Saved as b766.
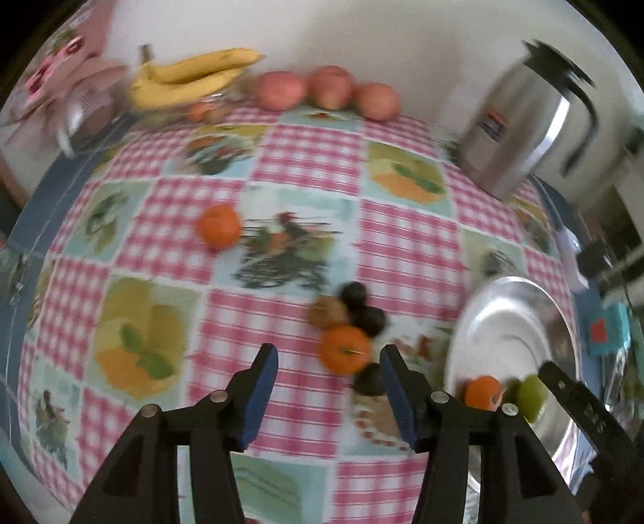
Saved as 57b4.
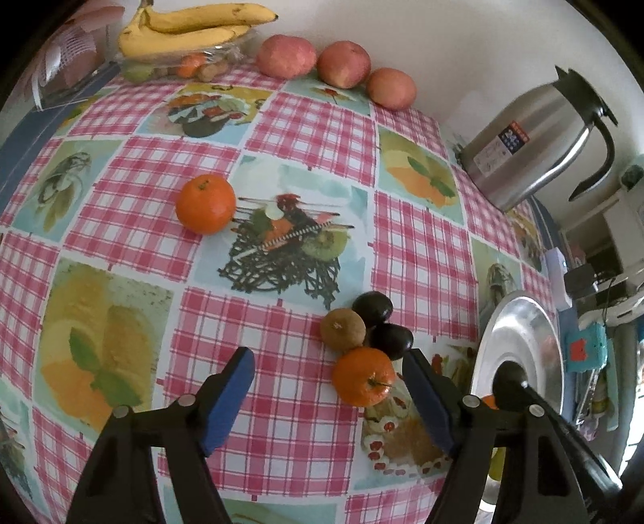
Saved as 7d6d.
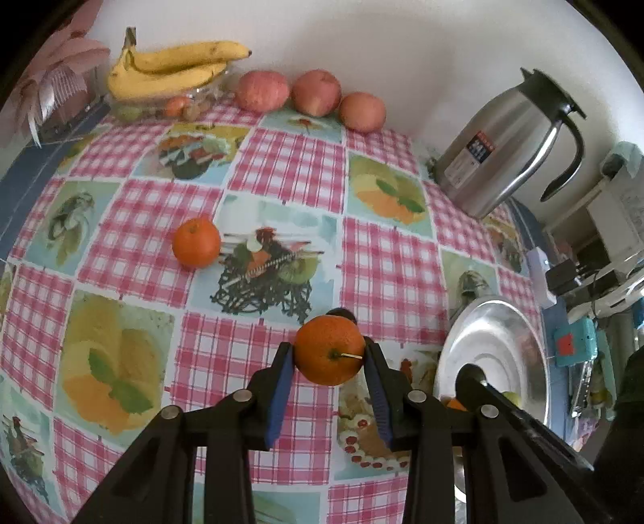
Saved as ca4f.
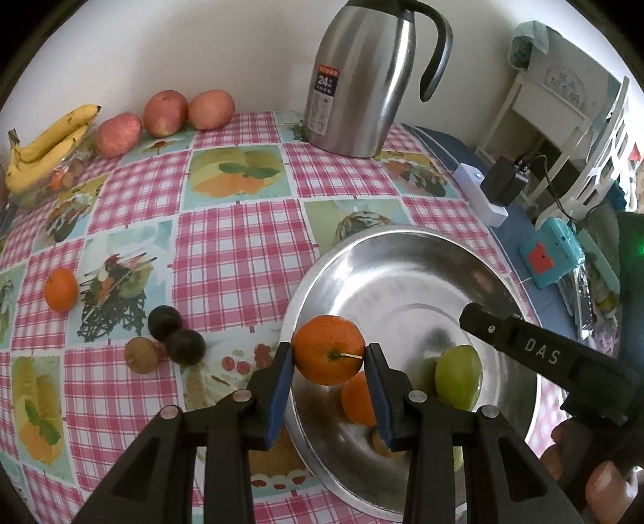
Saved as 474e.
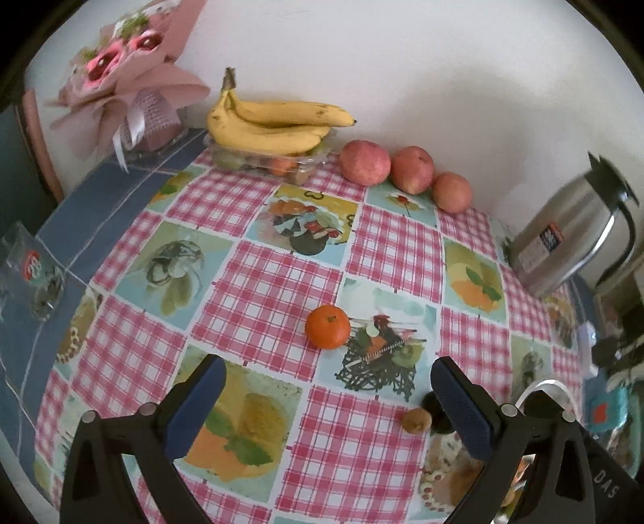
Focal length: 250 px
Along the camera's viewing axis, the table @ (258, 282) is 244mm out.
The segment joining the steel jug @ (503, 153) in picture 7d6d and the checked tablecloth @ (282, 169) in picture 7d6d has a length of 289mm.
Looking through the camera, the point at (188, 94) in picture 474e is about 215mm away.
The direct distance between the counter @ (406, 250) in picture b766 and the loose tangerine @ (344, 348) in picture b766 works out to 123mm.
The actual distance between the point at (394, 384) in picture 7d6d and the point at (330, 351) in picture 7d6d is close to 35mm.
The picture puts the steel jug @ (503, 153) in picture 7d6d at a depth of 233mm.
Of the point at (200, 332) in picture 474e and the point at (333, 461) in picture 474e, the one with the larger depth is the point at (200, 332) in picture 474e.
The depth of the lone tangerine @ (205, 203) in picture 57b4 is 125mm.
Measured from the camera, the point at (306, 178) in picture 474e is 331mm away.
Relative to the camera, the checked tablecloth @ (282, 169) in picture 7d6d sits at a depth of 244mm.
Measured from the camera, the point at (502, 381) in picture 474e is 229mm away.
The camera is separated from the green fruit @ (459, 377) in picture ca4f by 141mm.
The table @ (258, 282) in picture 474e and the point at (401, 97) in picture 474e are 344mm apart.
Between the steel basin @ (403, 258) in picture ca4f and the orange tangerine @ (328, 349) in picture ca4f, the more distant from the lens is the steel basin.
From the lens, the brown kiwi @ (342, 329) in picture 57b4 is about 136mm away.
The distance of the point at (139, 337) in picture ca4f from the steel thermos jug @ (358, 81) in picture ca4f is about 323mm.
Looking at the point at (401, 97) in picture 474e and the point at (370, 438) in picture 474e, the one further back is the point at (401, 97) in picture 474e.
